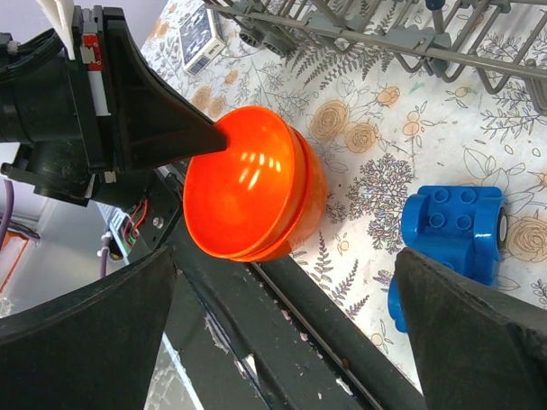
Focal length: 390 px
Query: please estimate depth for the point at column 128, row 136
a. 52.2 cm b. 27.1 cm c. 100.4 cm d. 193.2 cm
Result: b.
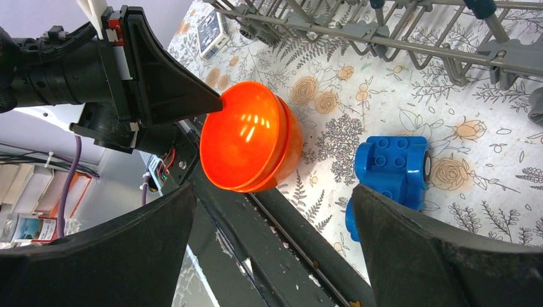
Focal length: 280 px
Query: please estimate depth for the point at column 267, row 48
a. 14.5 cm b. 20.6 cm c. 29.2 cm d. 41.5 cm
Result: d.
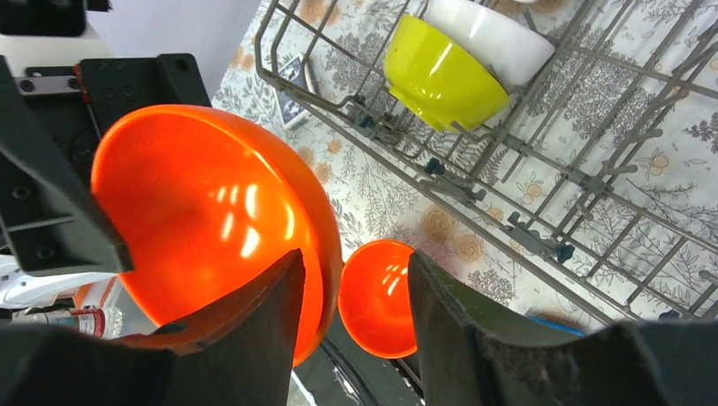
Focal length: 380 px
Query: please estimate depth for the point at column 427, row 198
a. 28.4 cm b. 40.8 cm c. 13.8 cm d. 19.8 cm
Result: b.
